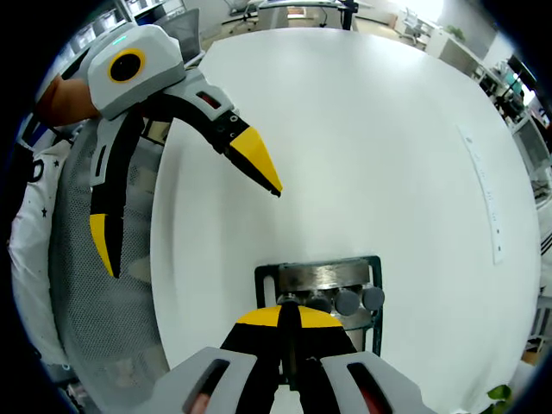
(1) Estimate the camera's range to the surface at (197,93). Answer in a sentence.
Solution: In camera coordinates, the surface at (197,93) has a depth of 0.104 m.
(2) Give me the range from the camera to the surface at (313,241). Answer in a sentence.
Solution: The camera sees the surface at (313,241) at a depth of 0.196 m.
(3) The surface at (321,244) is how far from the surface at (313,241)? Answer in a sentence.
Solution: Measured point to point, the surface at (313,241) and the surface at (321,244) are 0.009 m apart.
